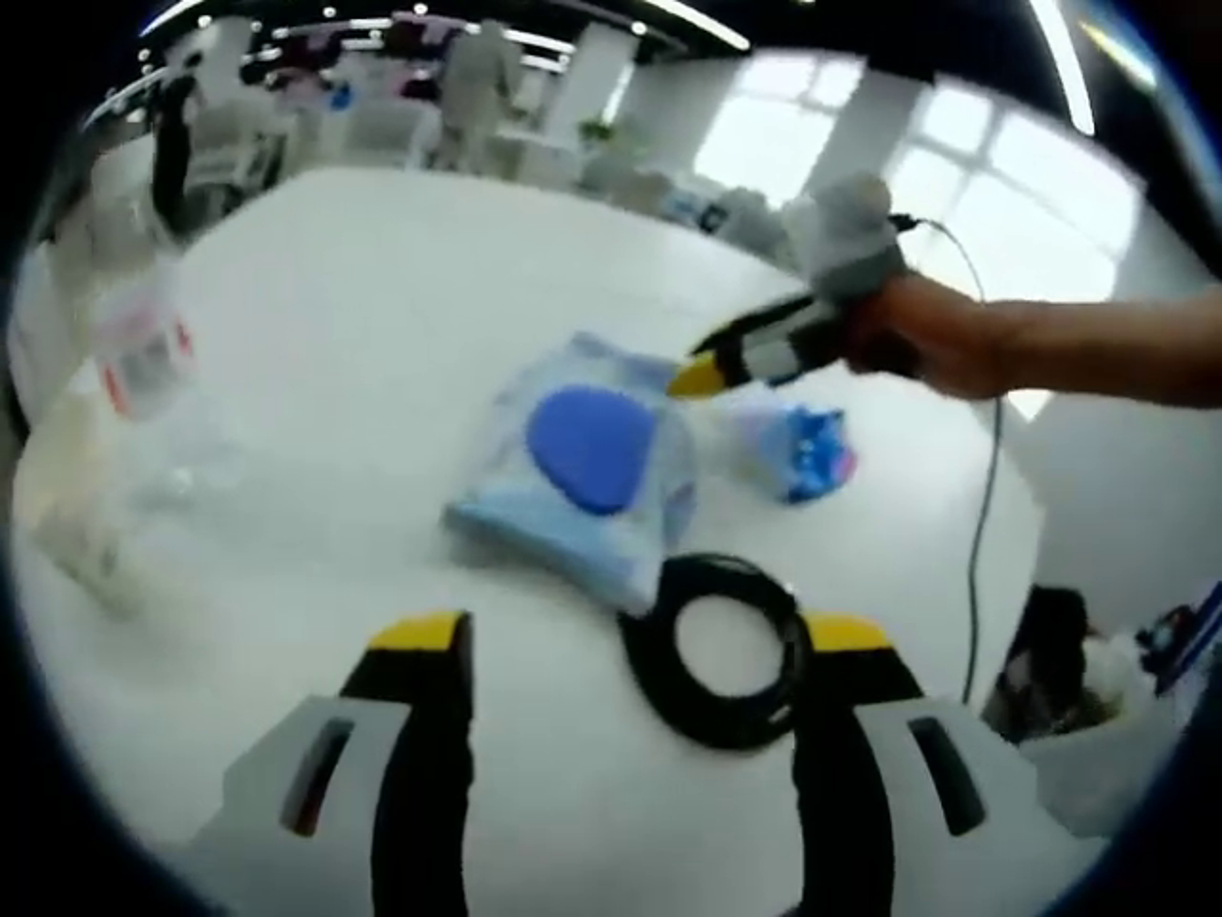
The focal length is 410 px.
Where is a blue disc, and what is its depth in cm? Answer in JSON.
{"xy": [587, 434], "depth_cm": 23.6}
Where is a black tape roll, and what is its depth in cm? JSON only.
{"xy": [728, 725], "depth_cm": 14.2}
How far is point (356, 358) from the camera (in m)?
0.22
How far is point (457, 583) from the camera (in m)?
0.16
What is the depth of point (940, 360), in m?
0.16
